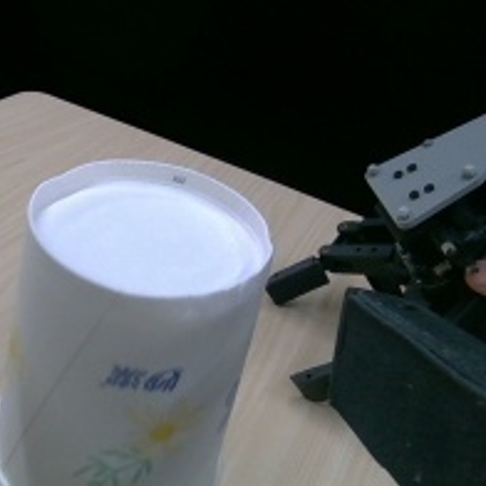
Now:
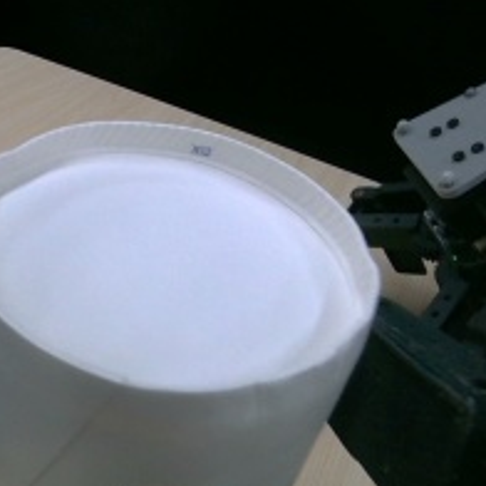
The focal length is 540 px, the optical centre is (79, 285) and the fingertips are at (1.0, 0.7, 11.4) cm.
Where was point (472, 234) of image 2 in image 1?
[432, 261]
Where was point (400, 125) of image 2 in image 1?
[370, 168]
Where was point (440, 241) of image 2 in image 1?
[408, 268]
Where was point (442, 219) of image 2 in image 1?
[406, 248]
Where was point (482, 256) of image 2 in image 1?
[441, 280]
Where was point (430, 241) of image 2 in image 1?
[401, 268]
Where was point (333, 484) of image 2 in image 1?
[312, 473]
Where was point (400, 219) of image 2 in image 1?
[377, 249]
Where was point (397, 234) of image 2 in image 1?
[376, 262]
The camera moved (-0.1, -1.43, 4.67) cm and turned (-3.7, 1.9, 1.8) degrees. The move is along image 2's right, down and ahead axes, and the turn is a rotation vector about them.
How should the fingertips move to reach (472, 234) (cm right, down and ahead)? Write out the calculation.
In image 1: (432, 261)
Lens distortion: small
Corrected for the turn = (432, 261) rotated by (3.7, -1.9, -1.8) degrees = (407, 216)
Disparity in x = 407 - 472 = -65 px
Pixels from centre = 407 - 79 = 328 px
Depth = (focal length * move right - pixels from centre * move ahead) / disparity = (540 * (-0.1) - 328 * 4.67) / (-65) = (-54 - 1531.76) / (-65) = -1585.76 / (-65) = 24.4 cm
Right of the camera ~ 18.0 cm
Down from the camera ~ -2.3 cm
Offset = (right, down, depth) - fingertips = (18.0, -2.3, 24.4) - (1.0, 0.7, 11.4) = (17.0, -3.0, 13.0) cm
Between the fingers? no
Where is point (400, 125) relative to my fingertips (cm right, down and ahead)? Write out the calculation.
In image 1: (370, 168)
Lens distortion: small
Corrected for the turn = (370, 168) rotated by (3.7, -1.9, -1.8) degrees = (348, 124)
Disparity in x = 348 - 400 = -52 px
Pixels from centre = 348 - 79 = 269 px
Depth = (focal length * move right - pixels from centre * move ahead) / disparity = (540 * (-0.1) - 269 * 4.67) / (-52) = (-54 - 1256.23) / (-52) = -1310.23 / (-52) = 25.2 cm
Right of the camera ~ 15.1 cm
Down from the camera ~ -7.6 cm
Offset = (right, down, depth) - fingertips = (15.1, -7.6, 25.2) - (1.0, 0.7, 11.4) = (14.1, -8.3, 13.8) cm
Between the fingers? no
